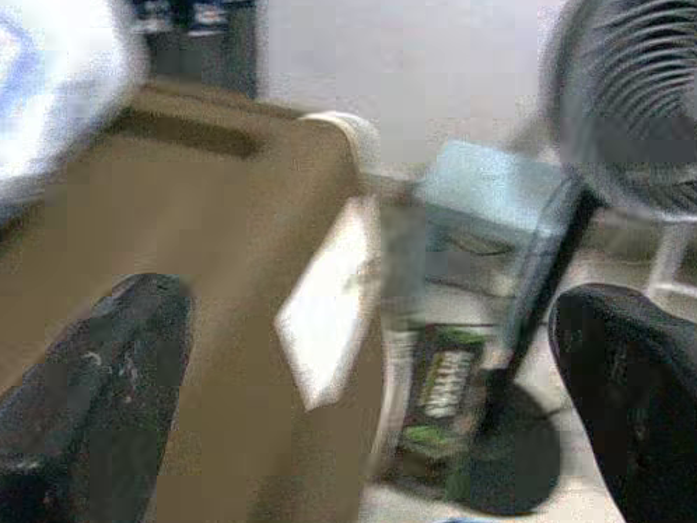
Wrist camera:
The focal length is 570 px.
What's the depth to the point at x=160, y=339? A rough figure will do. Answer: 81 millimetres.
Say how far the point at x=325, y=402 is from the point at x=629, y=172. A rough figure will do. Answer: 415 millimetres.
From the camera, how far is the point at x=168, y=259? A rough figure will do. Answer: 199 millimetres.
Estimate the distance from the camera to the point at x=312, y=346. A rough figure will do. Answer: 243 millimetres.
